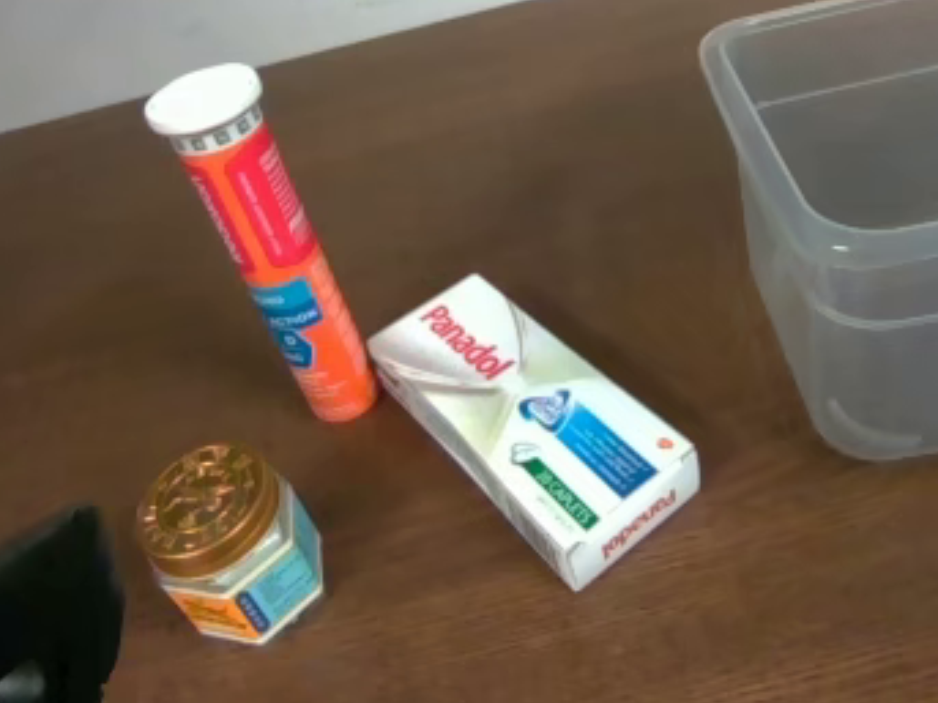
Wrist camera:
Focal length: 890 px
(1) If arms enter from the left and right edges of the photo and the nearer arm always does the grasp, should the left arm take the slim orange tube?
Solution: Yes
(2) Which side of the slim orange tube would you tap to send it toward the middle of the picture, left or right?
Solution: Left
